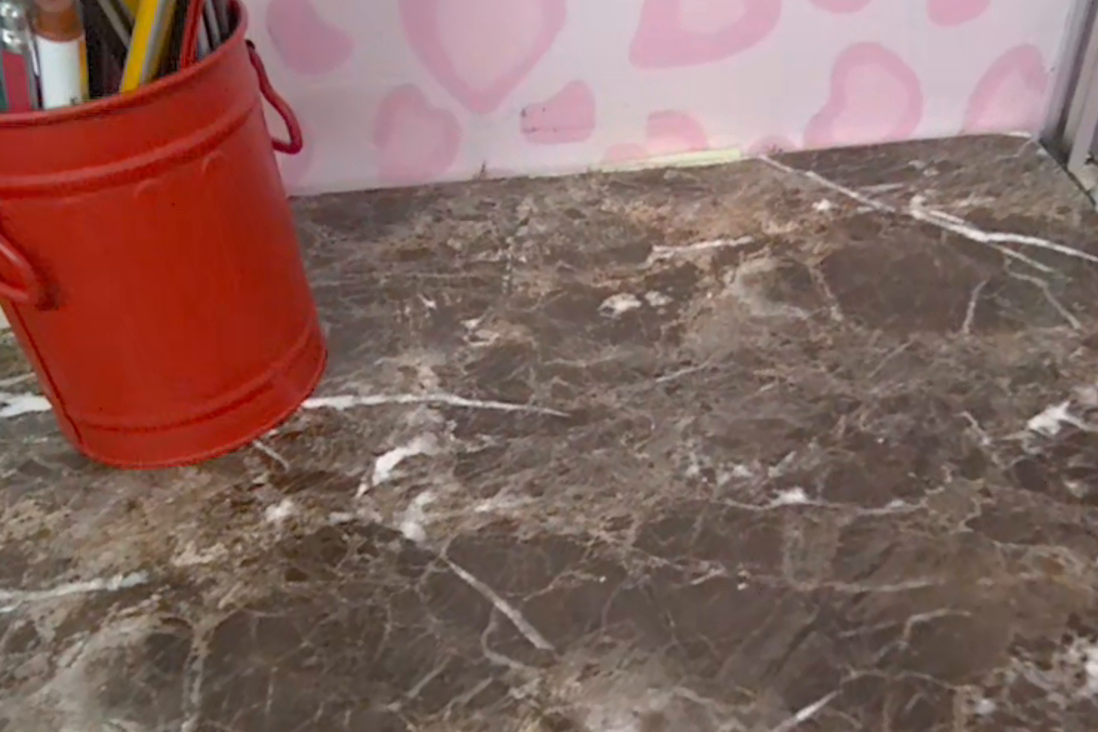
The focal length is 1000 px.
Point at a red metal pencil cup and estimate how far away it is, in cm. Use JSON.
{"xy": [125, 197], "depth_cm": 27.3}
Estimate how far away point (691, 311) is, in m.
0.386
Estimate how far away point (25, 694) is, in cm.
26.8
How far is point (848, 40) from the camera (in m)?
0.481
